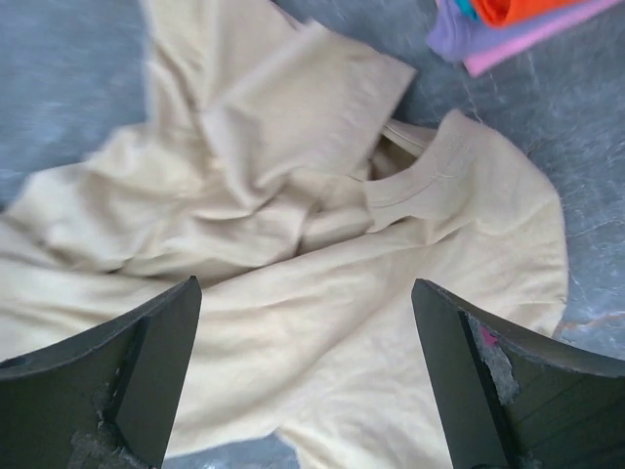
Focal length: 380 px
Of point (571, 149) and point (390, 436), the more remote from the camera is point (390, 436).
A string stretched from point (145, 413) to point (489, 57) would measure 229 millimetres.
When point (145, 413) and point (394, 238) are compared by distance to the camera, the closer is point (145, 413).
The nearer to the camera, of point (489, 57) and point (95, 59), is point (489, 57).
Judging by eye, point (539, 62) is 212 millimetres from the camera.
